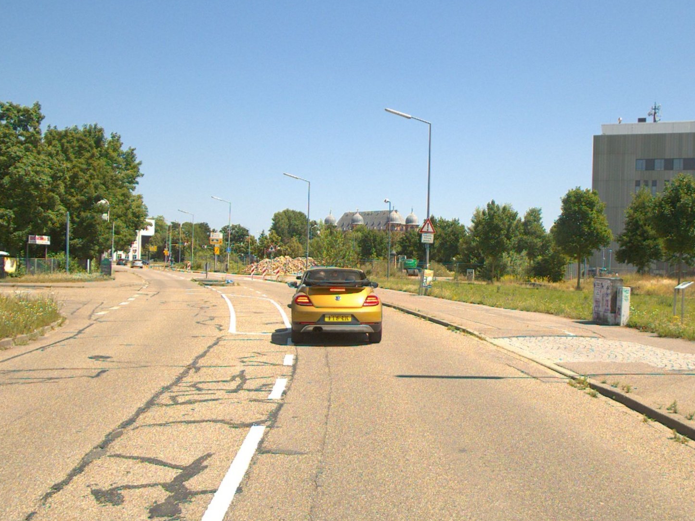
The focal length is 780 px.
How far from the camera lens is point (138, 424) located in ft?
25.4

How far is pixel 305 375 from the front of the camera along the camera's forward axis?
36.2ft

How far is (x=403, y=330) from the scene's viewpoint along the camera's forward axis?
1848 cm

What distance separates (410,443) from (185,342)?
9679mm

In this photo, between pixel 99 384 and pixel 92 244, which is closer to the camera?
pixel 99 384

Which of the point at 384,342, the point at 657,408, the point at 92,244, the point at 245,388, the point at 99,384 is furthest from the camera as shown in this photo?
the point at 92,244

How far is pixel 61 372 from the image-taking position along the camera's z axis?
457 inches

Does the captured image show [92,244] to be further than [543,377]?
Yes

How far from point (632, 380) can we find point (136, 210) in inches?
2815

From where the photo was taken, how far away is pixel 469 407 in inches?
340

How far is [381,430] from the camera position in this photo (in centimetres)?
736

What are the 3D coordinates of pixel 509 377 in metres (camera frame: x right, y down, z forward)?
(2.29, 1.58, 10.90)

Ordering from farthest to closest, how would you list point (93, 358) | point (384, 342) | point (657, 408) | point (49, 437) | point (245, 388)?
point (384, 342) → point (93, 358) → point (245, 388) → point (657, 408) → point (49, 437)

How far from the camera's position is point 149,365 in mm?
12340

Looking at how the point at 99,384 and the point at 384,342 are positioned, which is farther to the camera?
the point at 384,342

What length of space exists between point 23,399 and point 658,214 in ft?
127

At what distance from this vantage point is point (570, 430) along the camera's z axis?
738cm

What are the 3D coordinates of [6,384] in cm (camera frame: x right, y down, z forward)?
(-454, 158, 1058)

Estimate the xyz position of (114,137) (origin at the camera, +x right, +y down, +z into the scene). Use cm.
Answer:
(-2332, -1173, 7914)

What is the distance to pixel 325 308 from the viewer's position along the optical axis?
14.3m

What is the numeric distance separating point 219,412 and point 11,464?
2.40 m

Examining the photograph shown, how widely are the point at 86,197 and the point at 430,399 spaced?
49.0 metres

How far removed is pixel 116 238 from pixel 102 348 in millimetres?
50715
